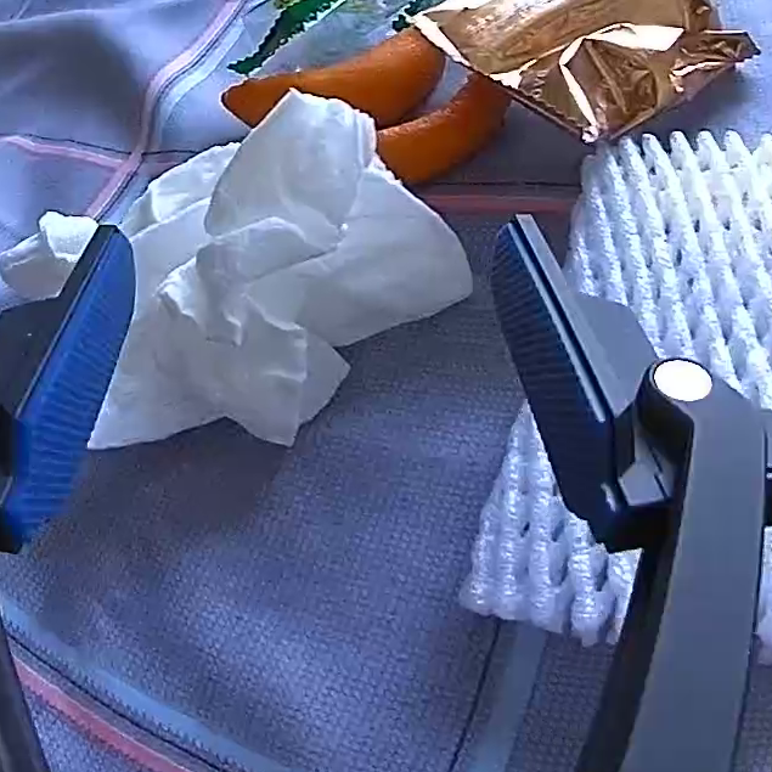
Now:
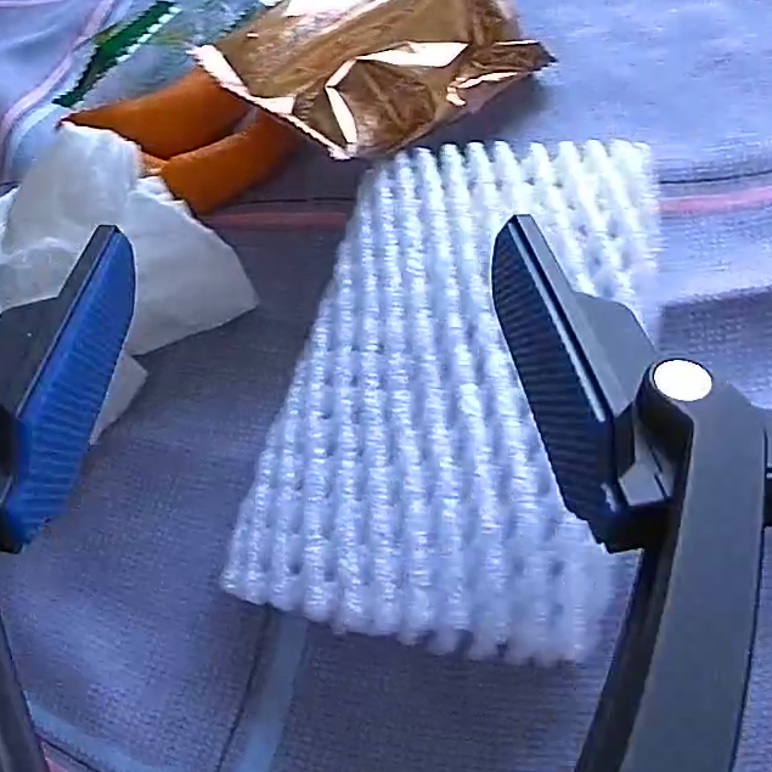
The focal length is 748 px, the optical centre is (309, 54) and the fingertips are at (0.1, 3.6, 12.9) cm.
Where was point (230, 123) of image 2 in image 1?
[422, 98]
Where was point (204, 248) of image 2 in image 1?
[429, 231]
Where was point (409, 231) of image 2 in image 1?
[649, 219]
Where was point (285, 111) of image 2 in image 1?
[516, 87]
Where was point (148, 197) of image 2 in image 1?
[377, 175]
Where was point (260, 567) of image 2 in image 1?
[488, 575]
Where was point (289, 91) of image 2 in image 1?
[514, 68]
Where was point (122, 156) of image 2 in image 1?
[356, 129]
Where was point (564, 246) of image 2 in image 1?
out of view
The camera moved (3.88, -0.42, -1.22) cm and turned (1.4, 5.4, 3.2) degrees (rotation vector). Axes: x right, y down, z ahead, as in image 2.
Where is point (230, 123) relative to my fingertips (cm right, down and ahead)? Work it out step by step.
Match in image 1: (422, 98)
Lens distortion: small
Corrected for the turn = (422, 98) rotated by (-1.4, -5.4, -3.2) degrees = (354, 111)
Shift in x = 354 - 230 = 124 px
Pixels from centre = 354 - 309 = 45 px
Depth = (focal length * move right - pixels from centre * move ahead) / shift = (748 * 3.88 - 45 * (-1.22)) / 124 = (2902.24 - (-54.9)) / 124 = 2957.14 / 124 = 23.8 cm
Right of the camera = (x - centre x) * depth / focal length = (230 - 309) * 23.8 / 748 = -2.5 cm
Down from the camera = (y - centre y) * depth / focal length = (123 - 54) * 23.8 / 748 = 2.2 cm
From the fingertips = (right, down, depth) - fingertips = (-2.5, 2.2, 23.8) - (0.1, 3.6, 12.9) = (-2.6, -1.4, 10.9) cm
Is that point where the fingertips would close? no
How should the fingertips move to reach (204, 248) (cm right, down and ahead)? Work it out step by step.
Match in image 1: (429, 231)
Lens distortion: small
Corrected for the turn = (429, 231) rotated by (-1.4, -5.4, -3.2) degrees = (368, 243)
Shift in x = 368 - 204 = 164 px
Pixels from centre = 368 - 309 = 59 px
Depth = (focal length * move right - pixels from centre * move ahead) / shift = (748 * 3.88 - 59 * (-1.22)) / 164 = (2902.24 - (-71.98)) / 164 = 2974.22 / 164 = 18.1 cm
Right of the camera = (x - centre x) * depth / focal length = (204 - 309) * 18.1 / 748 = -2.5 cm
Down from the camera = (y - centre y) * depth / focal length = (248 - 54) * 18.1 / 748 = 4.7 cm
From the fingertips = (right, down, depth) - fingertips = (-2.5, 4.7, 18.1) - (0.1, 3.6, 12.9) = (-2.6, 1.1, 5.2) cm
Is that point where the fingertips would close? no
